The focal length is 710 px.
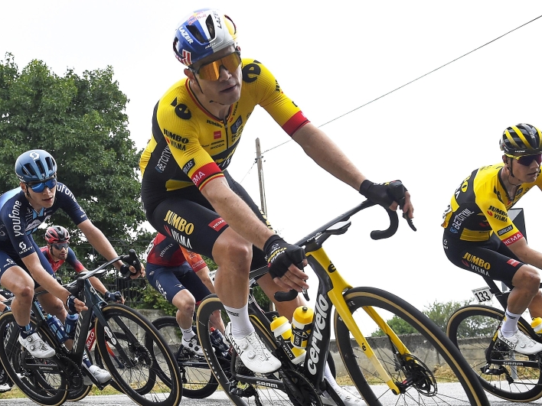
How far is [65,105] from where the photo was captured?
26006mm

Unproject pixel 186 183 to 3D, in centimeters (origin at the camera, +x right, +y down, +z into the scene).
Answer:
(-55, -13, 465)

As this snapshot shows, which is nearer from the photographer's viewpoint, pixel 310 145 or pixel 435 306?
pixel 310 145

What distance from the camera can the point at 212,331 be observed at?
5.12m

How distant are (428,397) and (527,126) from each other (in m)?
3.45

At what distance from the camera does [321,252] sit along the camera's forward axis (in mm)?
3690

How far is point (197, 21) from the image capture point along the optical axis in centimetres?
395

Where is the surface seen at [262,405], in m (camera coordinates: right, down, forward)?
(-0.05, 1.27, 4.46)

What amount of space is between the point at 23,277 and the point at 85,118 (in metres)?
19.7

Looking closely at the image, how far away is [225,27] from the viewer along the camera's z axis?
3.96 m

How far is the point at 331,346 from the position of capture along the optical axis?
3.94 m

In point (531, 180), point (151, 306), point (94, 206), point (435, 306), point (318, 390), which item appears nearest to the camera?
point (318, 390)

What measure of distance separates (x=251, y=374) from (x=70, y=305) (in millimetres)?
2924

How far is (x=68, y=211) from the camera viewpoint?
7027mm

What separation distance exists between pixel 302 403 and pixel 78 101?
85.3 feet

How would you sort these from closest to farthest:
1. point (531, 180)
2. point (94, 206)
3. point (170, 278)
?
point (531, 180), point (170, 278), point (94, 206)

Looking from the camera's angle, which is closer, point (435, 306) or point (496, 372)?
point (496, 372)

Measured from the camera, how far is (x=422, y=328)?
320 cm

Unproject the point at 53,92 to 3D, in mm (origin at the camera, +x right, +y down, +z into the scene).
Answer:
(-8010, -4082, 26093)

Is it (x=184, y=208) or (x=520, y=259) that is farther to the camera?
(x=520, y=259)

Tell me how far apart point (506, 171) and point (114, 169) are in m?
20.8

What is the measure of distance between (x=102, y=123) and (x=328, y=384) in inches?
953

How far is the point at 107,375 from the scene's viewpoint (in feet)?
21.0
